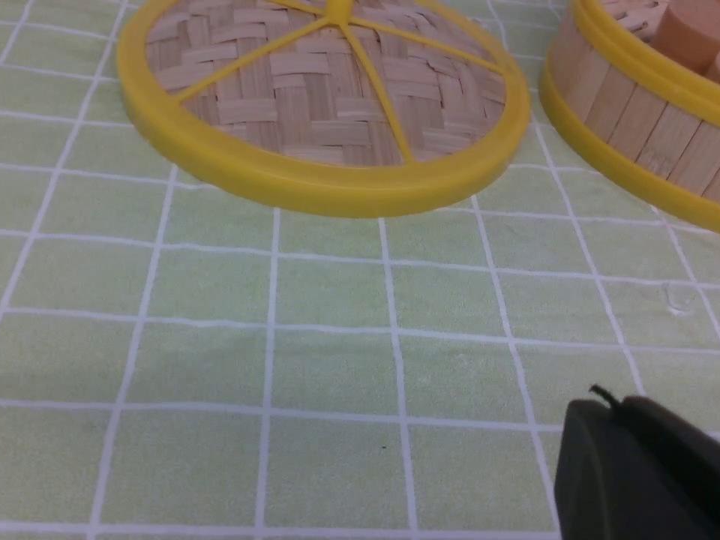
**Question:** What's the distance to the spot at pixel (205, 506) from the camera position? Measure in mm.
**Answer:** Roughly 197mm

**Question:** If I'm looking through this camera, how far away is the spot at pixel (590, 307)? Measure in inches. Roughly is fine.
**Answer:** Roughly 11in

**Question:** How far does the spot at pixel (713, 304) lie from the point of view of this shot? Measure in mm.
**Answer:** Roughly 298mm

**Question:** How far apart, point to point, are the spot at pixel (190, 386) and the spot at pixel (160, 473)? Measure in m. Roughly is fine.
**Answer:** Roughly 0.03m

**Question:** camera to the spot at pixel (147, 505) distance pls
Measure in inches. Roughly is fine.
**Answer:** Roughly 8in

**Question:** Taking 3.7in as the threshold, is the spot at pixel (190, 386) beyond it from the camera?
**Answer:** Yep

